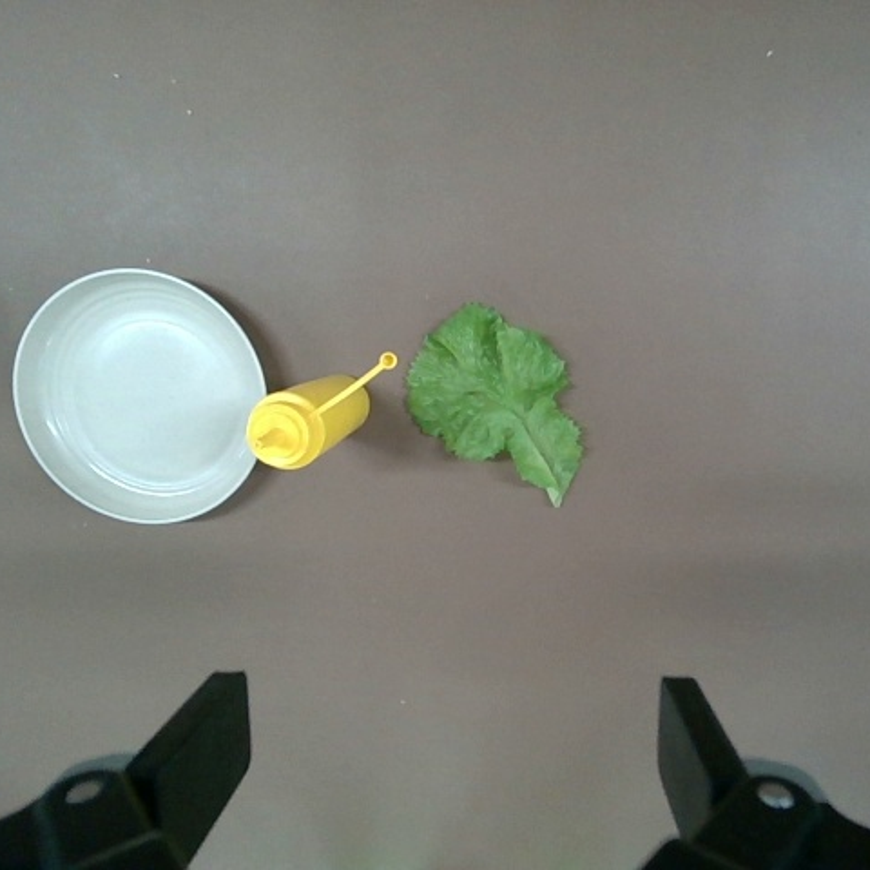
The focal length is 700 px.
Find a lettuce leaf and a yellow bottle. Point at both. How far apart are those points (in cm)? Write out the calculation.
Lettuce leaf: at (484, 381), depth ≈ 54.4 cm
Yellow bottle: at (298, 421), depth ≈ 41.1 cm
Difference across the image ≈ 11.1 cm
Depth difference = 54.4 − 41.1 = 13.3 cm
Straight-line distance = √(difference across the image² + depth difference²) = √(11.1² + 13.3²) = 17.3 cm
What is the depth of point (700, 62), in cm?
50.9
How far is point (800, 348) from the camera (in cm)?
54.7
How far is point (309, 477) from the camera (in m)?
0.57
